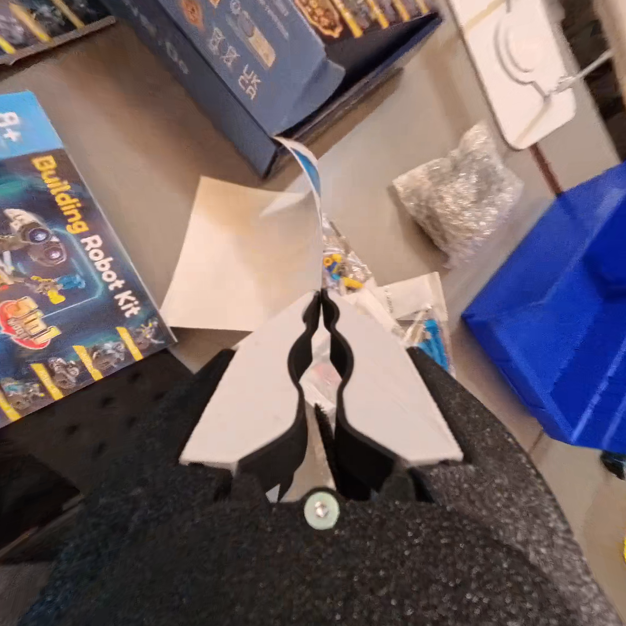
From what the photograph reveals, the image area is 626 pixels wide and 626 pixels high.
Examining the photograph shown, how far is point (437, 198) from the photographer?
0.303 meters

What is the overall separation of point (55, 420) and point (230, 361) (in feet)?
0.620

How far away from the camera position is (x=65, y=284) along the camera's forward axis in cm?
20.4

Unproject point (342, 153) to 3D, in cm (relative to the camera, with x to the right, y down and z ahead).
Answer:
(3.1, -16.3, 30.6)

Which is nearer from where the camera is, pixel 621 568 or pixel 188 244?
pixel 188 244

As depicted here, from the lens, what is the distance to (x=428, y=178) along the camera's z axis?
316mm

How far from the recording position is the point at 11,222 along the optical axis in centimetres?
19.6

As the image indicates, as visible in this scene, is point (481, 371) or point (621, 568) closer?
point (481, 371)

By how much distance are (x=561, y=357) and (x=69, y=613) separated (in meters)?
0.541

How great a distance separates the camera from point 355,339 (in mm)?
99

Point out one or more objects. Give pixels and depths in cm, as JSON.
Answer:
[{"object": "blue bin", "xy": [583, 313], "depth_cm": 43.3}, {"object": "printed booklet", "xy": [49, 256], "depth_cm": 20.2}, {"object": "silvery bag", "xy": [457, 195], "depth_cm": 30.5}, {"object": "pale card sheet", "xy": [240, 260], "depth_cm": 26.6}, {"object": "long blue toy-kit box", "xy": [240, 46], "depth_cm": 19.0}]

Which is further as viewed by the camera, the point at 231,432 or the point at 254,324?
the point at 254,324

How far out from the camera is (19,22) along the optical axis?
0.715 feet

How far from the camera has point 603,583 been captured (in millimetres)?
431

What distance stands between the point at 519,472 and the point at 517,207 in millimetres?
445

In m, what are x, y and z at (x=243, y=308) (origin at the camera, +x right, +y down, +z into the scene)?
(-0.060, -0.003, 0.263)

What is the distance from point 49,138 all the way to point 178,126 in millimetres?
88

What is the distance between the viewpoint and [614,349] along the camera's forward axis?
15.02 inches
